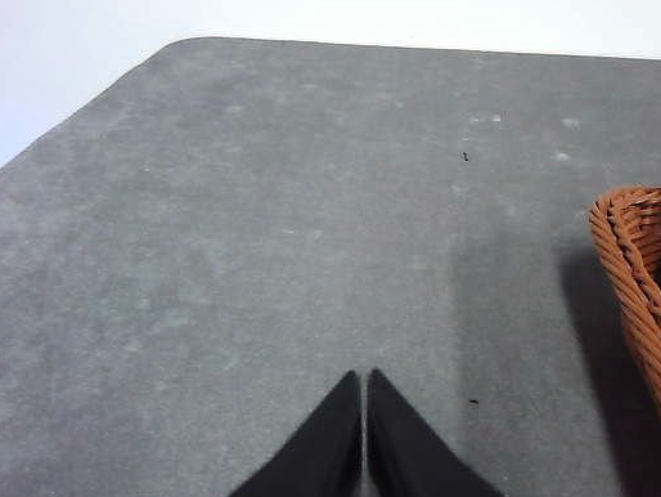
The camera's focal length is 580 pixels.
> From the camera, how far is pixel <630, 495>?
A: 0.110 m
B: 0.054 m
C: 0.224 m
C
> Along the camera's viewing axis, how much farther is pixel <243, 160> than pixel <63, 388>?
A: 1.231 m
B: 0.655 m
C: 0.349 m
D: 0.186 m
D
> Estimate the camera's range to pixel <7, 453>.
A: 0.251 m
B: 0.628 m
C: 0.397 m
A
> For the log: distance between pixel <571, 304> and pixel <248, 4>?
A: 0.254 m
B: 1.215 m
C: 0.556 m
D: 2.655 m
C
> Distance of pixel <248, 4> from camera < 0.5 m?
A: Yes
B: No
B
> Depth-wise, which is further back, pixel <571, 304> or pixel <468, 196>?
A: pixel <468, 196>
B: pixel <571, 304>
A
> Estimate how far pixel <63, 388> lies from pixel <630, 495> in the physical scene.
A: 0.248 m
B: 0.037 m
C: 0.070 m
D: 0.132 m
A
